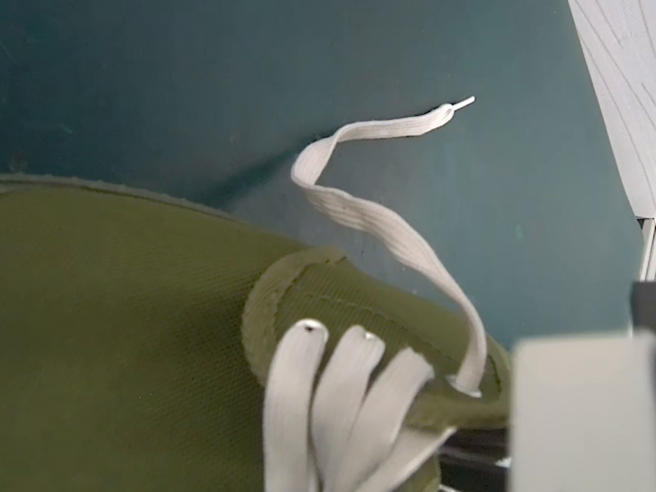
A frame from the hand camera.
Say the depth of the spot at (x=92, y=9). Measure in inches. Close to 5.5in.
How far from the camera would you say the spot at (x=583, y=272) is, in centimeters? Looks like 37.6cm.
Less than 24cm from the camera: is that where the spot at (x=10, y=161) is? Yes
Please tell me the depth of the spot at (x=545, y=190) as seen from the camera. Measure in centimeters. 33.0cm.
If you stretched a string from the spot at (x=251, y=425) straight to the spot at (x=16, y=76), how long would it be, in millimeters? 99mm
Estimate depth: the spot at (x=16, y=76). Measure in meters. 0.127m, roughly.
